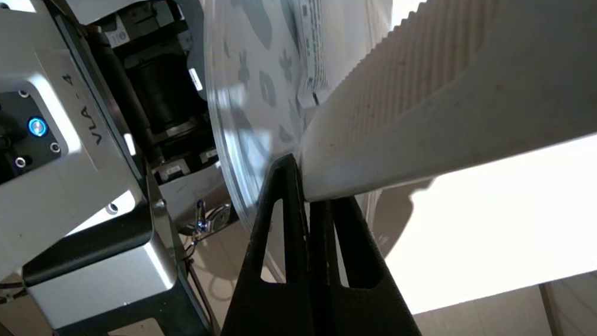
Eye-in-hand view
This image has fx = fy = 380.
front-most of point (407, 275), point (92, 257):
point (407, 275)
camera-nearest of point (191, 133) and point (45, 146):
point (45, 146)
depth to point (475, 196):
8.7 inches
point (13, 135) camera depth:
13.0 inches
est. distance point (407, 275) to point (475, 196):
2.4 inches
estimated depth of point (168, 140):
27.6 inches
real distance point (92, 257) to point (168, 140):
15.4 inches
